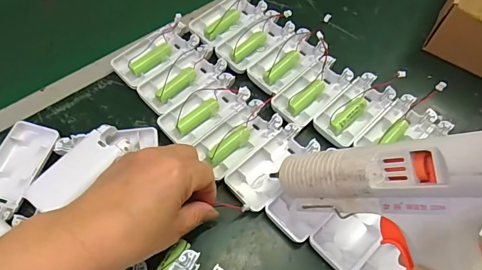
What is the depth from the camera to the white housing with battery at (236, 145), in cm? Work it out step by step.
Edges: (215, 177), (282, 120)
Real span across the view ≈ 8.7 cm
Apparent span = √((282 - 215)² + (177 - 120)²) = 88 px
Focal length ≈ 380 px
Distance = focal length × real span / apparent span = 380 × 8.7 / 88 = 37.6 cm
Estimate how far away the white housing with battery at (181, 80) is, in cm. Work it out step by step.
Edges: (150, 107), (222, 58)
Real span across the view ≈ 9.5 cm
Apparent span = √((222 - 150)² + (107 - 58)²) = 87 px
Distance = focal length × real span / apparent span = 380 × 9.5 / 87 = 41.5 cm
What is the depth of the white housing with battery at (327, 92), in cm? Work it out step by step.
Edges: (290, 122), (347, 67)
Real span across the view ≈ 8.5 cm
Apparent span = √((347 - 290)² + (122 - 67)²) = 79 px
Distance = focal length × real span / apparent span = 380 × 8.5 / 79 = 40.9 cm
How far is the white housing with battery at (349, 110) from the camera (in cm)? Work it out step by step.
Edges: (376, 76), (319, 133)
Real span across the view ≈ 8.6 cm
Apparent span = √((376 - 319)² + (133 - 76)²) = 81 px
Distance = focal length × real span / apparent span = 380 × 8.6 / 81 = 40.3 cm
